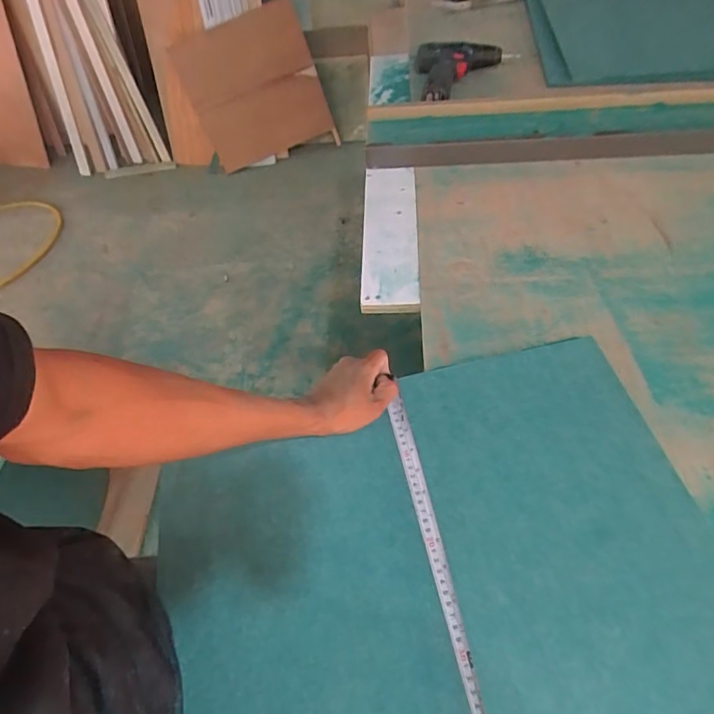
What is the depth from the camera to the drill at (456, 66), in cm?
95.1
